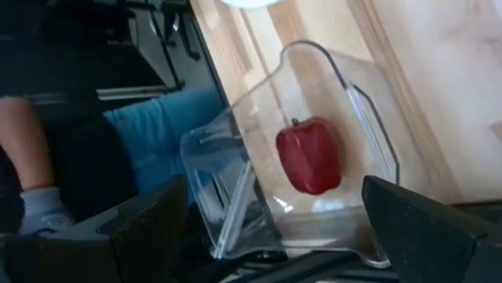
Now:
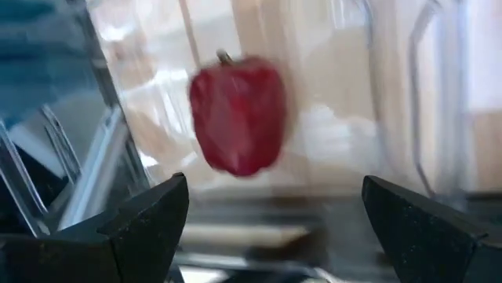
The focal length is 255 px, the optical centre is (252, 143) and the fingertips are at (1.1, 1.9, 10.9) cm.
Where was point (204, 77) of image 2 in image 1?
[281, 134]
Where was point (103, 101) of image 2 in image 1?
[242, 159]
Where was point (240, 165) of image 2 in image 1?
[310, 187]
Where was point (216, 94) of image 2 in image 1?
[288, 143]
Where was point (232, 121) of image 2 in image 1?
[299, 158]
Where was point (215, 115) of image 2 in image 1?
[290, 155]
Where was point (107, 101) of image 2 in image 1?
[243, 159]
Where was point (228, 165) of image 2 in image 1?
[305, 188]
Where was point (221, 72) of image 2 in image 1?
[290, 130]
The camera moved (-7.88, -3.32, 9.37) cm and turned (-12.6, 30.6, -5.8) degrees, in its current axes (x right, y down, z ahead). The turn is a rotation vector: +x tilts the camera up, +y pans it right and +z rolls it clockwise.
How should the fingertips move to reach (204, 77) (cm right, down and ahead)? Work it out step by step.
Same point in image 1: (281, 134)
Lens distortion: small
With the camera's turn undone = (281, 134) rotated by (12.6, -30.6, 5.8) degrees = (140, 67)
Disparity in x = 140 - 204 = -64 px
Pixels from centre = 140 - 252 = -112 px
Depth = (focal length * move right - pixels from centre * move ahead) / disparity = (255 * (-7.88) - (-112) * 9.37) / (-64) = (-2009.4 - (-1049.44)) / (-64) = -959.96 / (-64) = 15.0 cm
Right of the camera = (x - centre x) * depth / focal length = (204 - 252) * 15.0 / 255 = -2.8 cm
Down from the camera = (y - centre y) * depth / focal length = (77 - 143) * 15.0 / 255 = -3.9 cm
From the fingertips = (right, down, depth) - fingertips = (-2.8, -3.9, 15.0) - (1.1, 1.9, 10.9) = (-3.9, -5.8, 4.1) cm
Between the fingers? no
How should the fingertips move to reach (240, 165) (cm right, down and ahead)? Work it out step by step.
Same point in image 1: (310, 187)
Lens distortion: small
With the camera's turn undone = (310, 187) rotated by (12.6, -30.6, 5.8) degrees = (168, 128)
Disparity in x = 168 - 240 = -72 px
Pixels from centre = 168 - 252 = -84 px
Depth = (focal length * move right - pixels from centre * move ahead) / disparity = (255 * (-7.88) - (-84) * 9.37) / (-72) = (-2009.4 - (-787.08)) / (-72) = -1222.32 / (-72) = 17.0 cm
Right of the camera = (x - centre x) * depth / focal length = (240 - 252) * 17.0 / 255 = -0.8 cm
Down from the camera = (y - centre y) * depth / focal length = (165 - 143) * 17.0 / 255 = 1.5 cm
From the fingertips = (right, down, depth) - fingertips = (-0.8, 1.5, 17.0) - (1.1, 1.9, 10.9) = (-1.9, -0.4, 6.1) cm
Between the fingers? no
